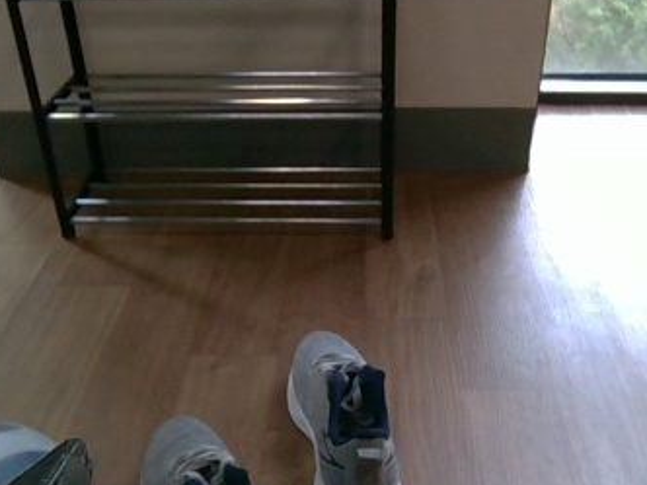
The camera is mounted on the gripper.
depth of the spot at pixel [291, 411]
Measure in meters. roughly 0.820 m
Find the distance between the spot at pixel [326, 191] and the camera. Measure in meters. roughly 1.349 m
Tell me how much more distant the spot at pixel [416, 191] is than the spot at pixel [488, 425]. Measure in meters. roughly 0.529 m
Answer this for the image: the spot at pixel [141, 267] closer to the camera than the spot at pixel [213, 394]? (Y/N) N
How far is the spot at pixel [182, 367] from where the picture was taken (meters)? roughly 0.931 m
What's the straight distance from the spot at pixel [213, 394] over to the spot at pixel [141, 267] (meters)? roughly 0.314 m
